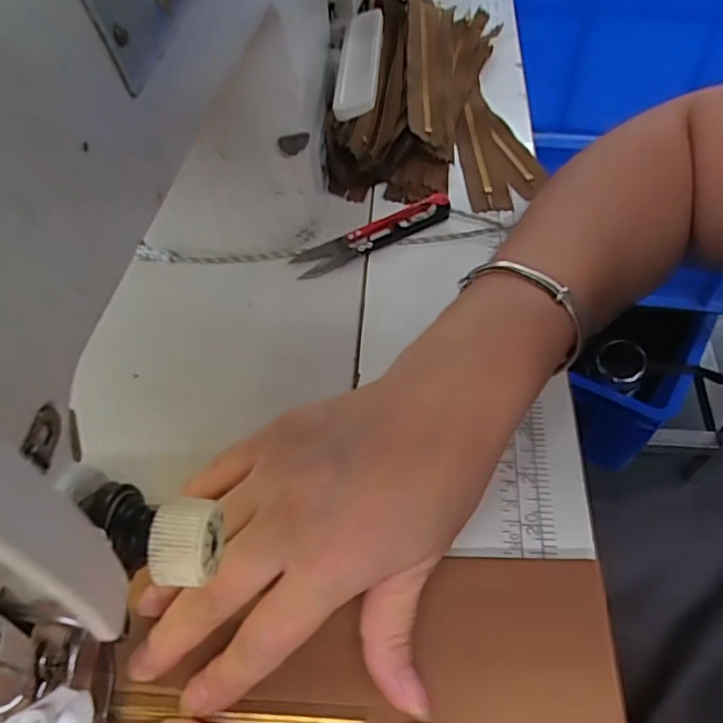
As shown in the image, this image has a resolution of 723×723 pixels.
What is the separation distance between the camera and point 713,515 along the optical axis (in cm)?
43.3

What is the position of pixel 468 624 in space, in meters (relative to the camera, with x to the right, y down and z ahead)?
(0.044, 0.109, 0.232)

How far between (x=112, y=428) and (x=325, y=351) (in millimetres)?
119

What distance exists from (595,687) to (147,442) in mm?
230

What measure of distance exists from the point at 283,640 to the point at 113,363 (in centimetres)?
19.1

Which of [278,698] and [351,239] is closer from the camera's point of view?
[278,698]

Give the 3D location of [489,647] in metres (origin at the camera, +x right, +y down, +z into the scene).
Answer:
(0.052, 0.116, 0.228)

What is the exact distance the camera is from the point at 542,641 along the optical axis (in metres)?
0.228

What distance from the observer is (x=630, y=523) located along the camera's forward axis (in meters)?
0.437

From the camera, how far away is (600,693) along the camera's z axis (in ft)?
0.707

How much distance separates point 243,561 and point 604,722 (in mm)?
150

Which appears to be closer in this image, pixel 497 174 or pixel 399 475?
pixel 399 475

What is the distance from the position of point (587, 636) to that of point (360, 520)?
11.2 cm

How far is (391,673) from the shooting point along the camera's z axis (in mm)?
209

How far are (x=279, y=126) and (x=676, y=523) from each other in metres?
0.391

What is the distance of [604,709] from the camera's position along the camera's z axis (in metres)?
0.212

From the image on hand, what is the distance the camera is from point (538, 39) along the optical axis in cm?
77.4

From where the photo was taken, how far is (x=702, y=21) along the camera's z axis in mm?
766

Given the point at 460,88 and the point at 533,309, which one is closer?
the point at 533,309

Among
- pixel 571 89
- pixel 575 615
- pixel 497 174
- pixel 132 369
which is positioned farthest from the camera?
pixel 571 89

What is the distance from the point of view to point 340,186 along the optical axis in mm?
404

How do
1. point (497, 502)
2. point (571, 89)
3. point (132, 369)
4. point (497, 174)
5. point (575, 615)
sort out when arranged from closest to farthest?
point (575, 615), point (497, 502), point (132, 369), point (497, 174), point (571, 89)

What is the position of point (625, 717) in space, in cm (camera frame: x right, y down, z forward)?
(10.0, 13.5, 21.0)
